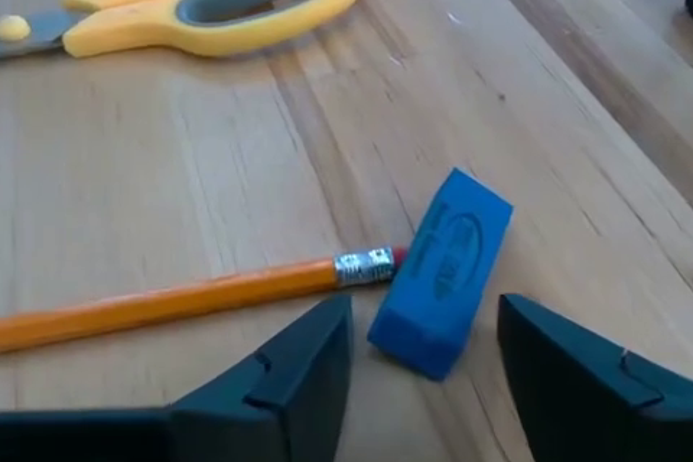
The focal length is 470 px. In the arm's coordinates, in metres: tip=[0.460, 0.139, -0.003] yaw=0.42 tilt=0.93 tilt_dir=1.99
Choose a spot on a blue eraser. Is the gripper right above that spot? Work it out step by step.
Blue eraser: at (439, 270)
Spot straight below the gripper: (433, 312)
Error right in the image: about 0.002 m
Error up in the image: about 0.009 m
Image right, in the arm's axes = (cos(yaw), sin(yaw)) = (cos(0.42), sin(0.42)) = (0.913, 0.408)
Image up, in the arm's axes = (-sin(yaw), cos(yaw)) = (-0.408, 0.913)
Move = error right * image right + error up * image up = 0.002 * (0.913, 0.408) + 0.009 * (-0.408, 0.913) = (-0.002, 0.009) m
New position = tip + move = (0.460, 0.139) + (-0.002, 0.009) = (0.458, 0.148) m
Distance to move = sqrt((-0.002)^2 + 0.009^2) = 0.009 m
Lined up (within 0.02 m)? 0.009 < 0.02, so yes
